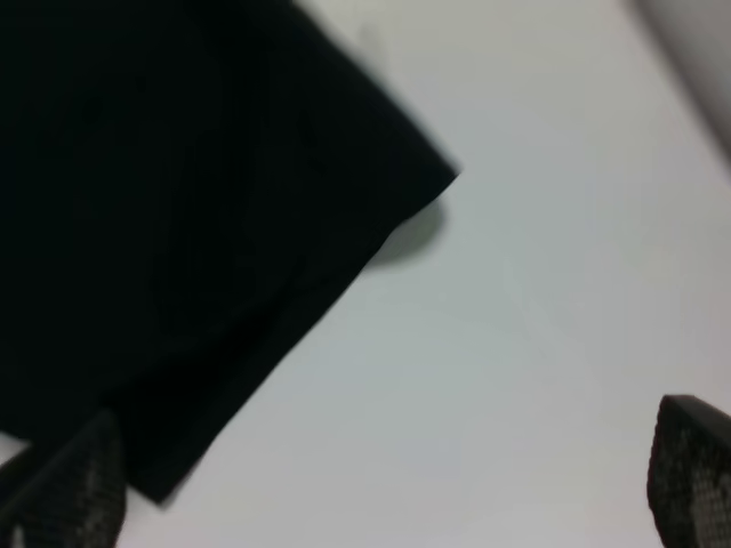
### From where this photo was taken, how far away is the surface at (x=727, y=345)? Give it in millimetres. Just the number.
401

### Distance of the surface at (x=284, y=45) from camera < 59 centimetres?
yes

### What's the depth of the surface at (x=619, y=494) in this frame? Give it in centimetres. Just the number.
36.6

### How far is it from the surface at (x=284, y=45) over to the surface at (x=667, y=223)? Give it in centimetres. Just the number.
23.2

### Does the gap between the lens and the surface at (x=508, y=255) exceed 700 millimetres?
no

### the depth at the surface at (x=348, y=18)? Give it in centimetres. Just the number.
32.1

